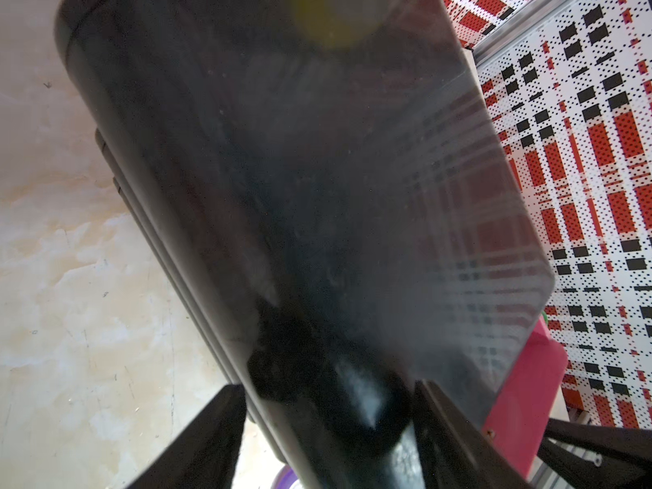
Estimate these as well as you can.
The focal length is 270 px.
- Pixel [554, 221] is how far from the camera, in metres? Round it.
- ~0.56 m
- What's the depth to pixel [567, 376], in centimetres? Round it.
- ~59 cm
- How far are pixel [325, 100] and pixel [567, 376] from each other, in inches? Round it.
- ~31 in
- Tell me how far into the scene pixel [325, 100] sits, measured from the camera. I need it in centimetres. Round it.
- ~11 cm
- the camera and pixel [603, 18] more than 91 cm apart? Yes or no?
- no
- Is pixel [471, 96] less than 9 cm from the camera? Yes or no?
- no
